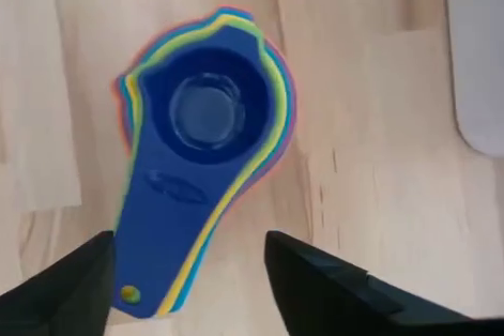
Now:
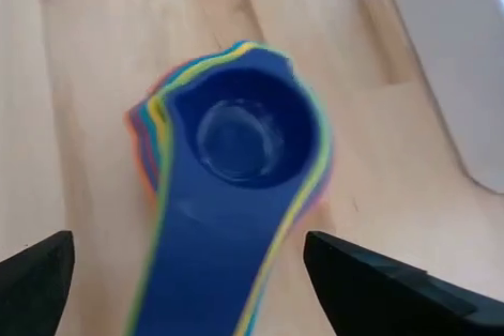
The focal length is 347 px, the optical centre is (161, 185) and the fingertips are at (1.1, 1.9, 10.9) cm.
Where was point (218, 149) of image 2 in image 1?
[187, 119]
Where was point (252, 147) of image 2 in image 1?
[219, 116]
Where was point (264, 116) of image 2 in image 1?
[232, 88]
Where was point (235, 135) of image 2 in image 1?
[205, 105]
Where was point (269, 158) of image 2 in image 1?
[232, 128]
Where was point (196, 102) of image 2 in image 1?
[168, 78]
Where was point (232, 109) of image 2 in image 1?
[204, 82]
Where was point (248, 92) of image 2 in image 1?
[219, 67]
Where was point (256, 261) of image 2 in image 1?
[199, 224]
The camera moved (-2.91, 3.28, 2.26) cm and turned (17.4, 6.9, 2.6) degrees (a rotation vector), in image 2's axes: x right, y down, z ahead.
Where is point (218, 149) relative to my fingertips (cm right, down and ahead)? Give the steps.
In image 1: (187, 119)
Lens distortion: small
Corrected for the turn = (187, 119) rotated by (-17.4, -6.9, -2.6) degrees = (144, 225)
Shift in y = 225 - 149 = 76 px
Pixels from centre = 225 - 185 = 40 px
Depth = (focal length * move down - pixels from centre * move ahead) / shift = (347 * 3.28 - 40 * 2.26) / 76 = (1138.16 - 90.4) / 76 = 1047.76 / 76 = 13.8 cm
Right of the camera = (x - centre x) * depth / focal length = (218 - 161) * 13.8 / 347 = 2.3 cm
Down from the camera = (y - centre y) * depth / focal length = (149 - 185) * 13.8 / 347 = -1.4 cm
From the fingertips = (right, down, depth) - fingertips = (2.3, -1.4, 13.8) - (1.1, 1.9, 10.9) = (1.2, -3.3, 2.9) cm
Between the fingers? no
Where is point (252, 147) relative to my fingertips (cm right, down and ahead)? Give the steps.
In image 1: (219, 116)
Lens distortion: small
Corrected for the turn = (219, 116) rotated by (-17.4, -6.9, -2.6) degrees = (175, 221)
Shift in x = 175 - 252 = -77 px
Pixels from centre = 175 - 161 = 14 px
Depth = (focal length * move right - pixels from centre * move ahead) / shift = (347 * (-2.91) - 14 * 2.26) / (-77) = (-1009.77 - 31.64) / (-77) = -1041.41 / (-77) = 13.5 cm
Right of the camera = (x - centre x) * depth / focal length = (252 - 161) * 13.5 / 347 = 3.5 cm
Down from the camera = (y - centre y) * depth / focal length = (147 - 185) * 13.5 / 347 = -1.5 cm
From the fingertips = (right, down, depth) - fingertips = (3.5, -1.5, 13.5) - (1.1, 1.9, 10.9) = (2.4, -3.4, 2.6) cm
Between the fingers? no
